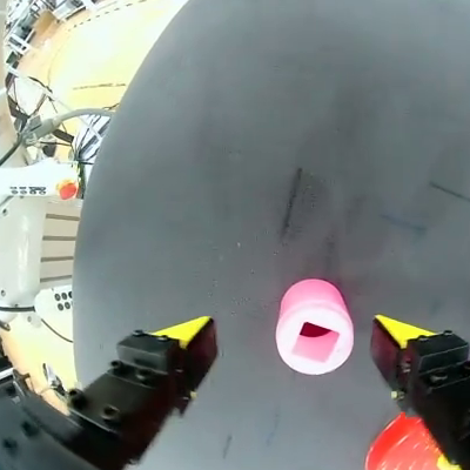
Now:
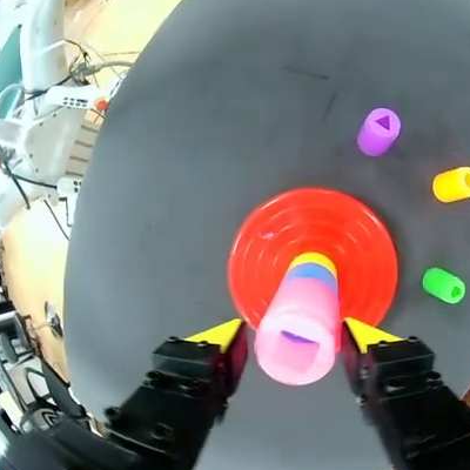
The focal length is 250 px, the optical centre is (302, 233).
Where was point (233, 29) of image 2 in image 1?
[306, 73]
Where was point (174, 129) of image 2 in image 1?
[232, 309]
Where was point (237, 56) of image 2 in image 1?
[340, 144]
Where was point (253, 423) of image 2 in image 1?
out of view
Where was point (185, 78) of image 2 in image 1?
[222, 184]
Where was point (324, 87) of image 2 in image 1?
out of view
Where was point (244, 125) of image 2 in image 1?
[387, 308]
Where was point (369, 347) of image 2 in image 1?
on the gripper
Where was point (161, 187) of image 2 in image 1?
[235, 400]
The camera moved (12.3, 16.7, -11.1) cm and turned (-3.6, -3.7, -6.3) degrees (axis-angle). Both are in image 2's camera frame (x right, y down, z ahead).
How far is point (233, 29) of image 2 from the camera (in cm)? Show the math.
Match in image 1: (306, 73)
Lens distortion: too large to triangulate
Estimated depth ≈ 25.3 cm
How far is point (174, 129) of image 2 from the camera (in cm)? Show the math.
Match in image 1: (232, 309)
Lens distortion: too large to triangulate
Estimated depth ≈ 26.7 cm
